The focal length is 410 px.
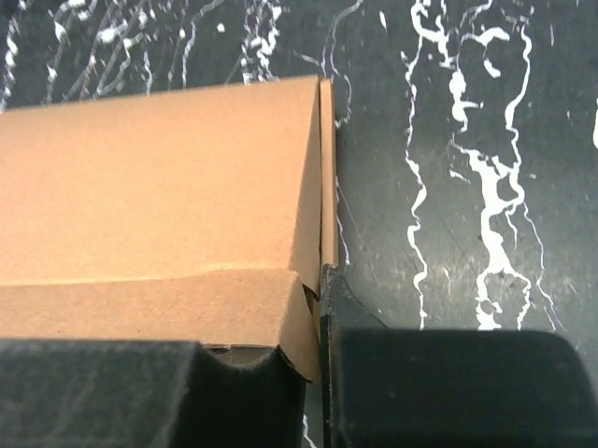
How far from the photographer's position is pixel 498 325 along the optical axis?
0.580 ft

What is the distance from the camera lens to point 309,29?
0.244m

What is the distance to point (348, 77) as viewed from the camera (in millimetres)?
229

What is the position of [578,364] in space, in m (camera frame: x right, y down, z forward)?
(0.023, 0.011, 0.030)

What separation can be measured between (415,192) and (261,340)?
5.71 inches

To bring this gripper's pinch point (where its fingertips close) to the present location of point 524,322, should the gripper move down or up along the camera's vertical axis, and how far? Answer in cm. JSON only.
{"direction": "down", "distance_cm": 2.6}

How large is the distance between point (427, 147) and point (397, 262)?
0.205 ft

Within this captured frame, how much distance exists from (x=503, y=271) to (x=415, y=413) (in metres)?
0.176

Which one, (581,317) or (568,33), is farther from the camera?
(568,33)

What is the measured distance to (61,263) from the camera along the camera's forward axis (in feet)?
0.494

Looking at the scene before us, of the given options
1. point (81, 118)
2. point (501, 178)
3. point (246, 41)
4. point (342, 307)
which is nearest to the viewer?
point (342, 307)

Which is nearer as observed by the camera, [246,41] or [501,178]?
[501,178]

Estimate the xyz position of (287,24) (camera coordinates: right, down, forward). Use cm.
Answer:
(-0.7, -12.2, 24.9)

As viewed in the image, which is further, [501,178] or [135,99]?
[135,99]

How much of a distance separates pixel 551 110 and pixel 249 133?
15.1 centimetres

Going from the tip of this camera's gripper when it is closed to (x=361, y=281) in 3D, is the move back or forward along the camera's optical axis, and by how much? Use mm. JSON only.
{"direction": "forward", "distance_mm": 50}

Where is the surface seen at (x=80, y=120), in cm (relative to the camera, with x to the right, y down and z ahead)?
(-10.8, -5.1, 21.1)

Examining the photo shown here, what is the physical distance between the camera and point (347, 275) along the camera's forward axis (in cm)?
20.1

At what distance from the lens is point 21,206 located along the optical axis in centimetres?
17.5

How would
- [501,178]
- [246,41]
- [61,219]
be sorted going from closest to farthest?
[61,219]
[501,178]
[246,41]

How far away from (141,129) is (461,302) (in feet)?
0.561

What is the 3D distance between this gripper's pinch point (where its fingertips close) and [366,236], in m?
0.063

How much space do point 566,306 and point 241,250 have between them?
0.146 meters

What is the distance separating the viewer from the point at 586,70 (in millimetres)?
193

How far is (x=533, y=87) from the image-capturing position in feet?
0.651

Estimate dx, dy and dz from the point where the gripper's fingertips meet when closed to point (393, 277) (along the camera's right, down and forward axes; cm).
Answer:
(4.0, 0.7, 4.6)

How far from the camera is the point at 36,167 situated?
19.0cm
